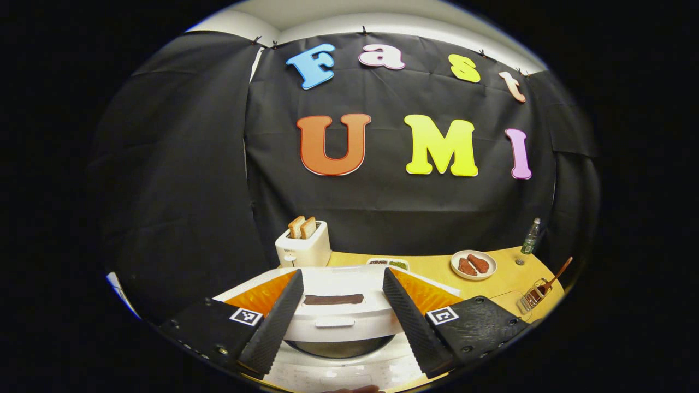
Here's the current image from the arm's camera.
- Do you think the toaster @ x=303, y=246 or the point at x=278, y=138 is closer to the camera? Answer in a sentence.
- Weighing the toaster @ x=303, y=246 against the point at x=278, y=138 for camera distance, the nearer is the toaster @ x=303, y=246.
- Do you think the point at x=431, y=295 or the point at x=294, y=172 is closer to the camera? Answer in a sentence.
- Weighing the point at x=431, y=295 against the point at x=294, y=172 for camera distance, the nearer is the point at x=431, y=295.
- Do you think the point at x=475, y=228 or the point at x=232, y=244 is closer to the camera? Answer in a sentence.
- Weighing the point at x=475, y=228 against the point at x=232, y=244 for camera distance, the nearer is the point at x=232, y=244.
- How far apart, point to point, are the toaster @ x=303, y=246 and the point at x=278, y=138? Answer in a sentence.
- The real-world distance between the toaster @ x=303, y=246 and the point at x=278, y=138 is approximately 56.0 cm.
